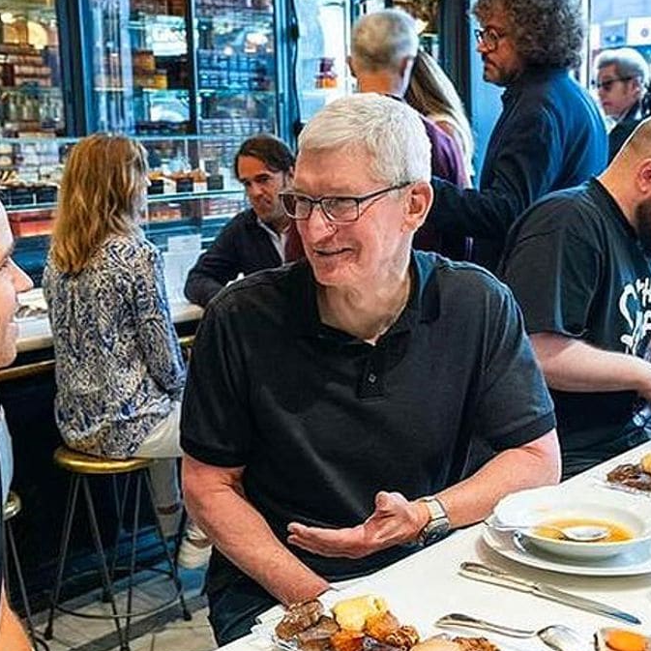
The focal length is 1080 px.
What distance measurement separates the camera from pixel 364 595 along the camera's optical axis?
1.40 metres

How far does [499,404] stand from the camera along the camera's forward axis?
1.92 meters

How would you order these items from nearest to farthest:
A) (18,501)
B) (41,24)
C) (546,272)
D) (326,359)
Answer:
(326,359) → (546,272) → (18,501) → (41,24)

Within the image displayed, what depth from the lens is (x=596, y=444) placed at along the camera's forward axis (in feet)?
8.26

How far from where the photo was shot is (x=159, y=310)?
3.25m

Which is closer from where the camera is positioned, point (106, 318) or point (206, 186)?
point (106, 318)

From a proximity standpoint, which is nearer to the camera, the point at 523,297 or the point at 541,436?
the point at 541,436

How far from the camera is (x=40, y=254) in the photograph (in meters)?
5.23

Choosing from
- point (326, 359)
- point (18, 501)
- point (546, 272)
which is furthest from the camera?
point (18, 501)

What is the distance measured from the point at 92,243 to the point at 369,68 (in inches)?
40.5

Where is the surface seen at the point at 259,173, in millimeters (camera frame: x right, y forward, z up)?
(-253, 4155, 581)

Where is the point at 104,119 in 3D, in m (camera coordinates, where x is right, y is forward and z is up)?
(-1.17, 5.73, 1.09)

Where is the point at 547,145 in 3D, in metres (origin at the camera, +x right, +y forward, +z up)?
(0.65, 3.19, 0.53)

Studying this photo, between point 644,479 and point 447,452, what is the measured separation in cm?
34

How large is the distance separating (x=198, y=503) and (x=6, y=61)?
4.03 meters

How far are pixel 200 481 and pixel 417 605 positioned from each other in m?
0.57

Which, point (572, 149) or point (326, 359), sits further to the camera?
point (572, 149)

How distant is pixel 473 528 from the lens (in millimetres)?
1674

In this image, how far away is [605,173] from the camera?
266 centimetres

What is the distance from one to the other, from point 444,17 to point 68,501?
10.5ft

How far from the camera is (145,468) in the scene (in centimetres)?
341

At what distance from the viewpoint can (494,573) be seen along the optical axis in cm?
148

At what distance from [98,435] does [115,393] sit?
15 centimetres
